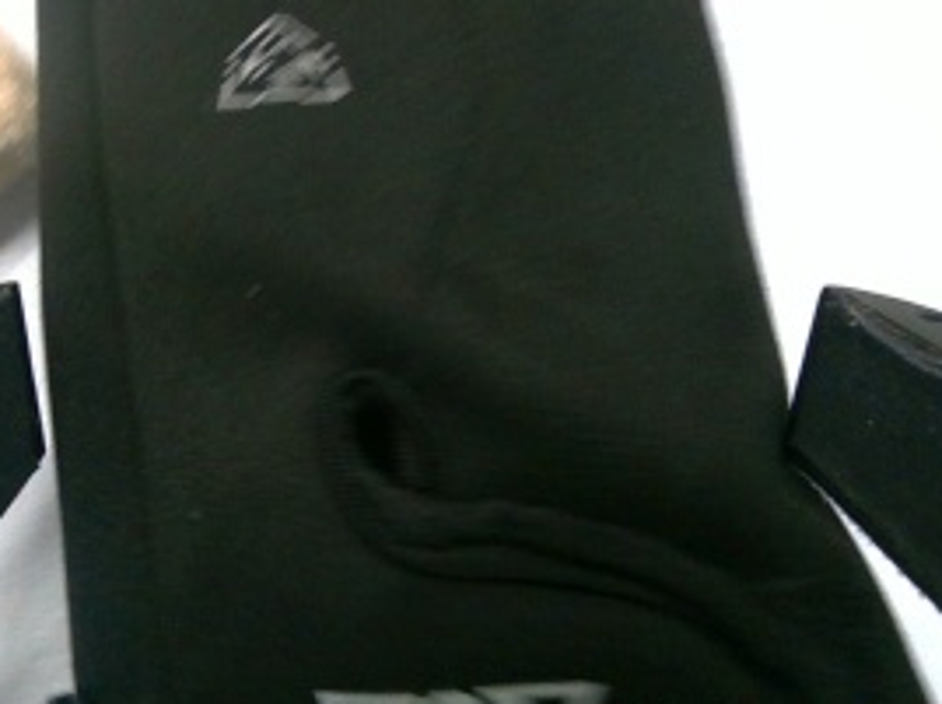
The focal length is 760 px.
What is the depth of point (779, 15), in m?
0.145
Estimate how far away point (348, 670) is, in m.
0.086
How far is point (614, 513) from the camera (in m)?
0.092
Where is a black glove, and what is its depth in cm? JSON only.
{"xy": [411, 173], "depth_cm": 11.0}
